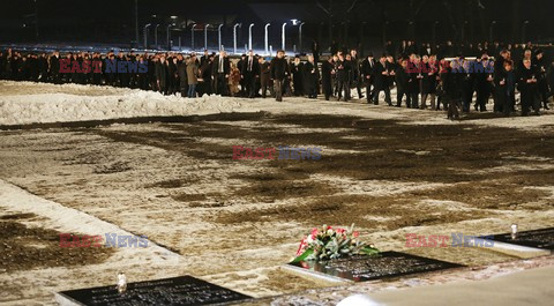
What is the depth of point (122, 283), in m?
8.227
